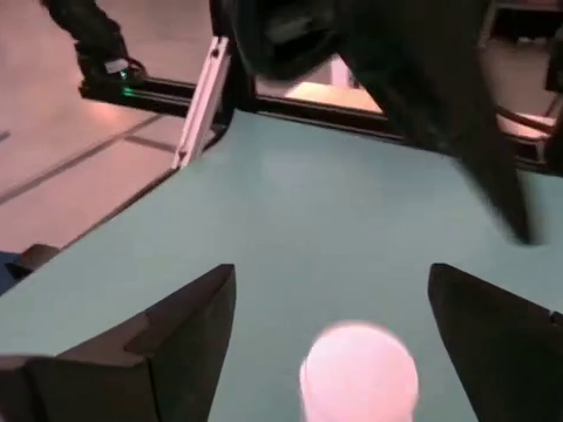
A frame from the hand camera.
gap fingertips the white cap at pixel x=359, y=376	3.6 cm.
